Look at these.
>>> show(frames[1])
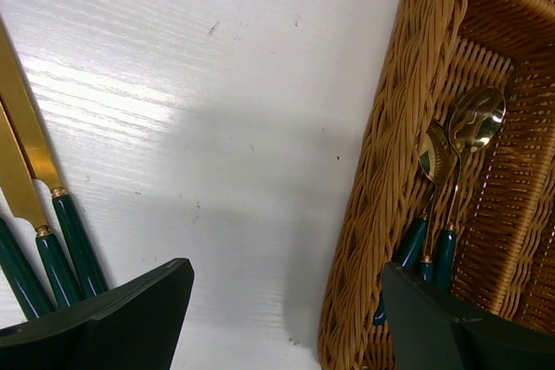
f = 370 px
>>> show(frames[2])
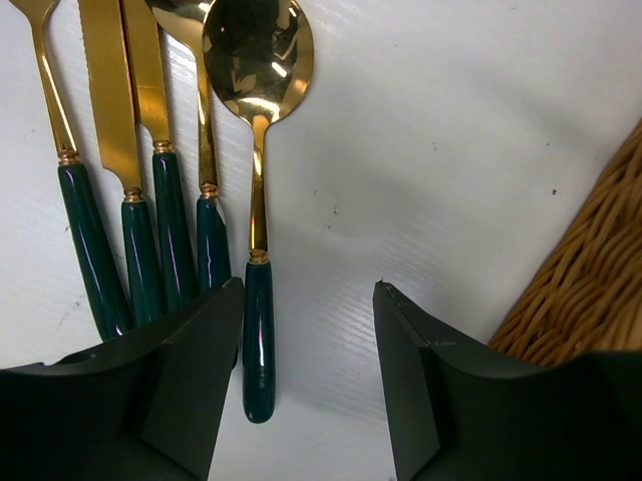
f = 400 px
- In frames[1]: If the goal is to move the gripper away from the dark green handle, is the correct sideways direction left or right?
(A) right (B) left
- A
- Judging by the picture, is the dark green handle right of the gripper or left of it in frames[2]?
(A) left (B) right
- A
